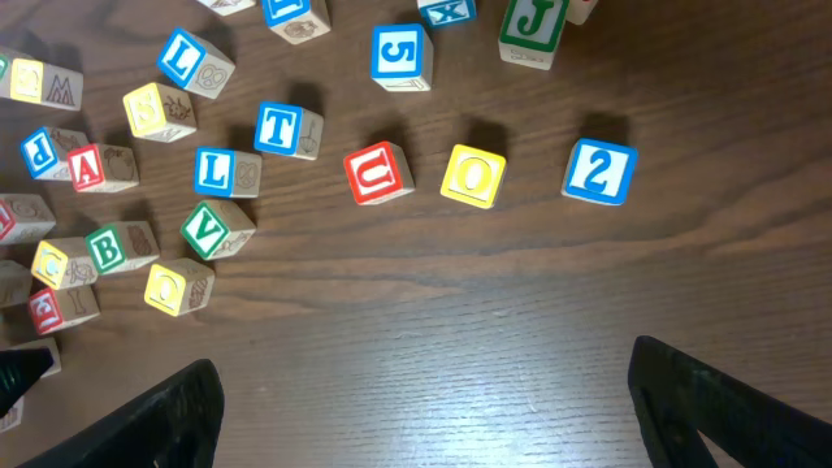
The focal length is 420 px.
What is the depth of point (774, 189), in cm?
22.4
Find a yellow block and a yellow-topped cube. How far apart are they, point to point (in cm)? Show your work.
Yellow block: pixel (475, 170), depth ≈ 23.3 cm
Yellow-topped cube: pixel (157, 104), depth ≈ 28.2 cm
Difference across the image ≈ 21.2 cm
Depth difference = 28.2 − 23.3 = 4.9 cm
Distance = √(difference across the image² + depth difference²) = √(21.2² + 4.9²) = 21.8 cm
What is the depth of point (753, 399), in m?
0.065
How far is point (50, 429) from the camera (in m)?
0.369
